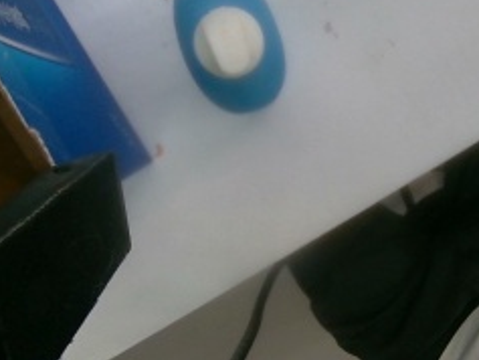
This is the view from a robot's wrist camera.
**Question:** How wide is the white cap near column 227, row 41, for grasping purposes? No need to be exact. Don't use digits.
**Answer:** three centimetres

**Question:** I'd like the distance from the camera to the white cap near column 227, row 41. No need to be exact. Don't use digits.
**Answer:** twenty centimetres

